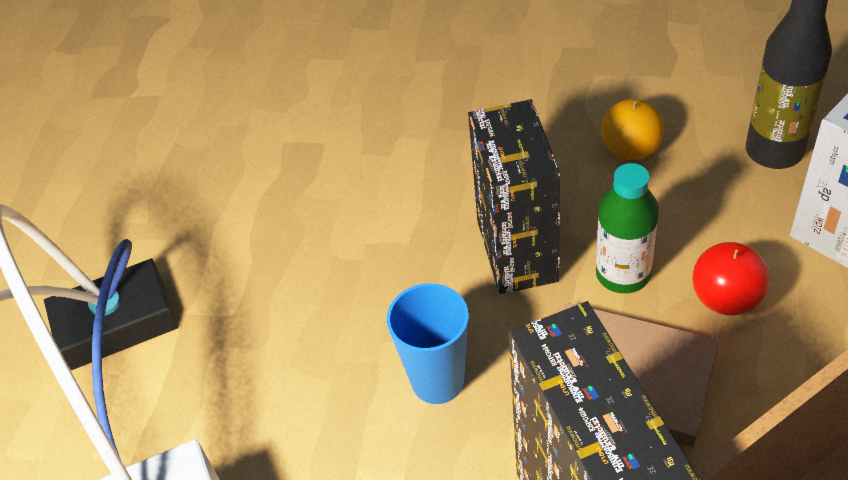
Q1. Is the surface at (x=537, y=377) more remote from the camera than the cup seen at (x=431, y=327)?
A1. no

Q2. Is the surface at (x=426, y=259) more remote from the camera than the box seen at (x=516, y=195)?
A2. yes

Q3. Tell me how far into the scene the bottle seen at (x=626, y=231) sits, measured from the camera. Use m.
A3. Somewhere near 0.932 m.

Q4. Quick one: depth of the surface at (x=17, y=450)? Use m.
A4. Approximately 0.959 m.

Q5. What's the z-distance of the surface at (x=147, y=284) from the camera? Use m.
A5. I'd say 1.020 m.

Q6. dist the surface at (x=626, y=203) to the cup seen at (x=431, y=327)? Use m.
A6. It comes to 0.204 m.

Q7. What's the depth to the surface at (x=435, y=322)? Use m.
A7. Somewhere near 0.936 m.

